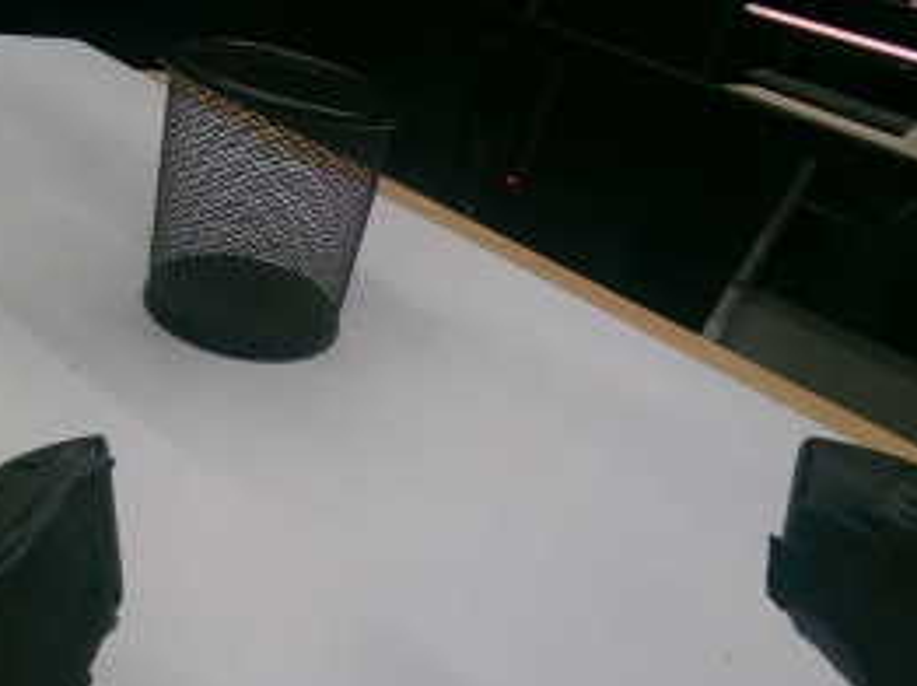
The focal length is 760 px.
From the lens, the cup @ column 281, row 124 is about 9.9 in away.
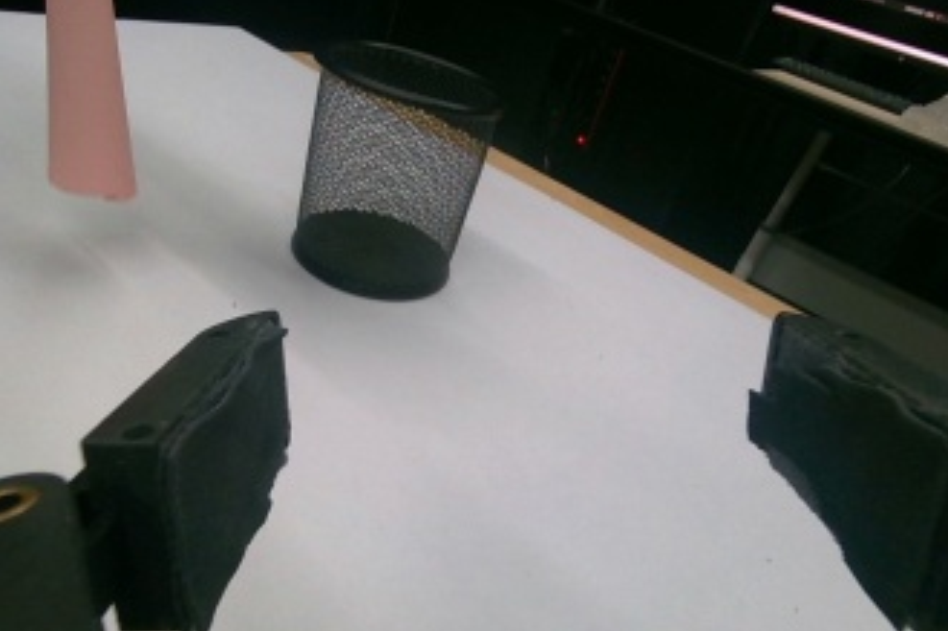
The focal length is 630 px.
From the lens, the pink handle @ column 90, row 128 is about 9.1 in away.
